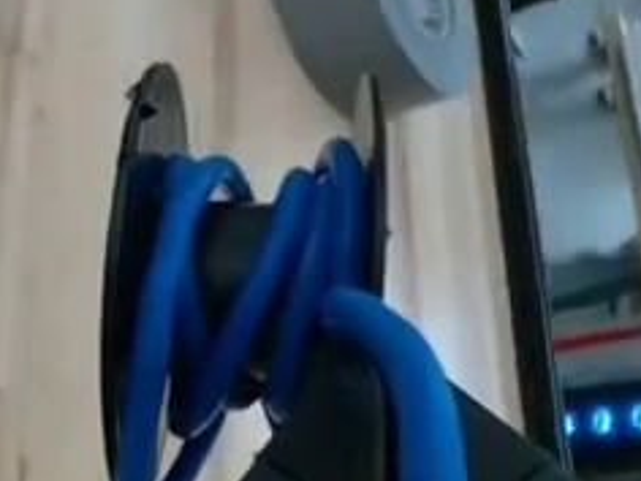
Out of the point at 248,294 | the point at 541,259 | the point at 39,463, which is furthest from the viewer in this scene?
the point at 541,259

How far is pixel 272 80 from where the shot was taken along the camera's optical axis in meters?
0.414

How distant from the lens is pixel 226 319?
0.121 meters

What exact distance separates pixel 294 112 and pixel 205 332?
1.021ft

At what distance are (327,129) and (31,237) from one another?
0.208m

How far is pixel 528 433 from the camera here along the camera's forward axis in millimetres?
580

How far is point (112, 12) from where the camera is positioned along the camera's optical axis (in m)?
0.327

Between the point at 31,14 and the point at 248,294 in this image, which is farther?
the point at 31,14

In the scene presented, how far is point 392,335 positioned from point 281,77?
0.336 metres

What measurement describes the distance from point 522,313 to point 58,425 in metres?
0.410

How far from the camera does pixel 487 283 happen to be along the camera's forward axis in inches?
23.04

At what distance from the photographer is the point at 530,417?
581 millimetres

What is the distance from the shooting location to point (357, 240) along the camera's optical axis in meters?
0.124

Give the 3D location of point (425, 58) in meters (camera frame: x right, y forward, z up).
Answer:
(0.053, 0.449, 0.092)

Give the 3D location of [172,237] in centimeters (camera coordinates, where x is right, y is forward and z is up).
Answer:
(-2.1, 12.3, 0.0)

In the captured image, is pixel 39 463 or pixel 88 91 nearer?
pixel 39 463

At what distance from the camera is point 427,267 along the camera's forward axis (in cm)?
50.8
